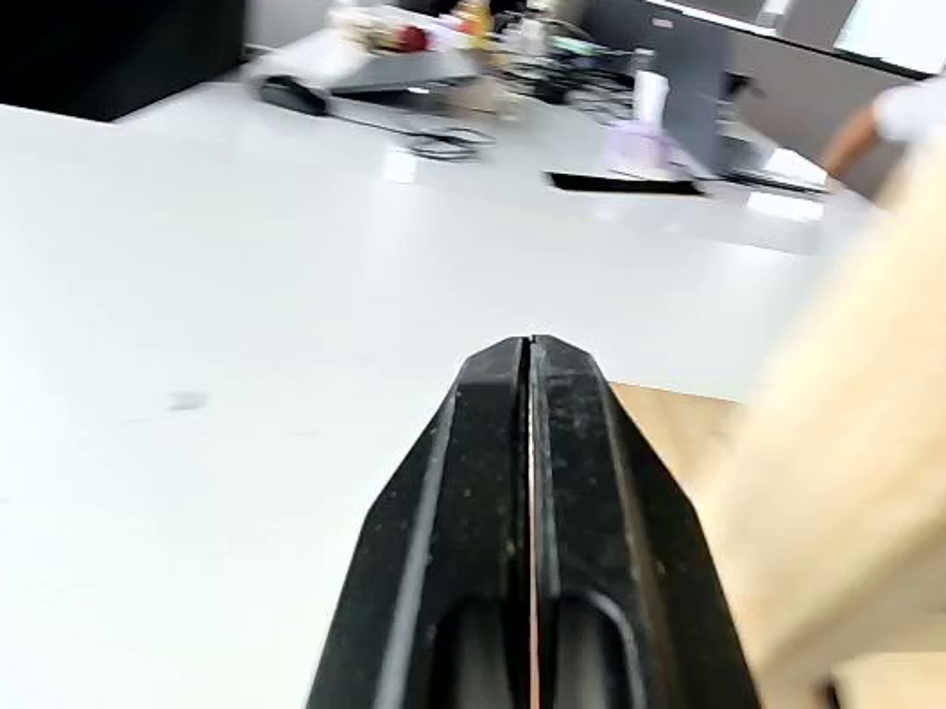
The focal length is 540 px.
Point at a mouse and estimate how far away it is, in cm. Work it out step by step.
Location: (287, 92)
Edge pixels: (260, 84), (329, 104)
Size in pixels = √((329 - 260)² + (104 - 84)²) = 72 px
True size ≈ 9.1 cm
Depth = focal length · true size / size in pixels = 540 · 9.1 / 72 = 68.2 cm
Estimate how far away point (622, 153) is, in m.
0.845
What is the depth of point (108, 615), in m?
0.193
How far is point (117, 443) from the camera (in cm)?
25.0
